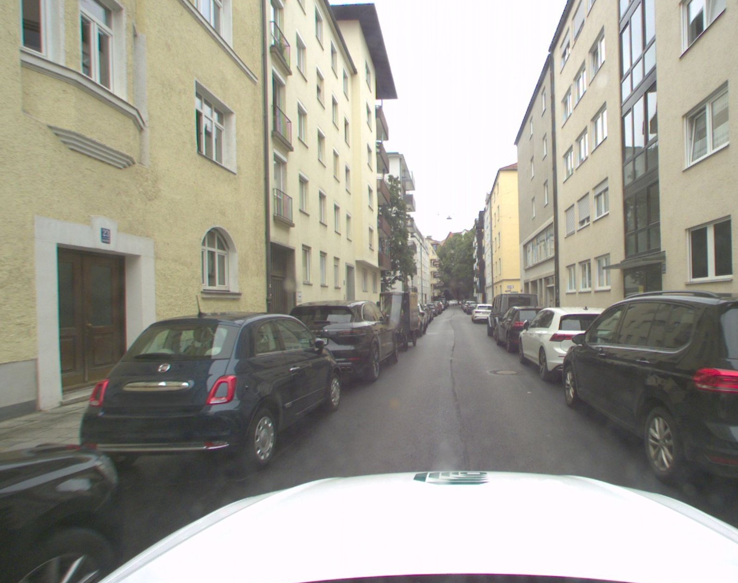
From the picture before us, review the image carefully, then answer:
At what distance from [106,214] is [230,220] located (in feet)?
14.2

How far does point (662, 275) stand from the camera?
10.9m

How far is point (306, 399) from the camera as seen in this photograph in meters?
5.57

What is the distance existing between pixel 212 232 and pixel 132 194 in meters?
3.42

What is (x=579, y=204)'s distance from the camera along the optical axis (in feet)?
62.3

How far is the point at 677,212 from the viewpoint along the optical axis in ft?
33.5

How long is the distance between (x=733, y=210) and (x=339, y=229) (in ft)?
61.5

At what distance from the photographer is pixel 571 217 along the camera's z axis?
20.3 meters

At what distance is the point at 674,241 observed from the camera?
34.2 ft

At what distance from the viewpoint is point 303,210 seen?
18512 mm

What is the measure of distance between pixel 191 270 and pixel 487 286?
225 feet

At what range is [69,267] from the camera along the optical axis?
8069 mm

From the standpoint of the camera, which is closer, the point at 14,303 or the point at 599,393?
the point at 599,393

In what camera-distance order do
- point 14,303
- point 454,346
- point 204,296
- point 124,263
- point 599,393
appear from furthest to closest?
point 454,346
point 204,296
point 124,263
point 14,303
point 599,393

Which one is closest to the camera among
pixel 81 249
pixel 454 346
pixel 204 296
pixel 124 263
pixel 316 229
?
pixel 81 249

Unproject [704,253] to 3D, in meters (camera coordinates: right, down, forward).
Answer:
(7.77, -0.87, 9.20)

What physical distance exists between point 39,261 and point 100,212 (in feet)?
4.86

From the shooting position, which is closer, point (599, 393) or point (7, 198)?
point (599, 393)

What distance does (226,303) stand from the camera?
40.2 ft

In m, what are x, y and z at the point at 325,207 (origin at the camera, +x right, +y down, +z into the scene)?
(-1.84, -3.90, 21.95)

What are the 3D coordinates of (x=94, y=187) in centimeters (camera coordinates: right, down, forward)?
(-436, -167, 828)

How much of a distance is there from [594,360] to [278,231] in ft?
41.1

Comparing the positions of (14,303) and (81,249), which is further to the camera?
(81,249)
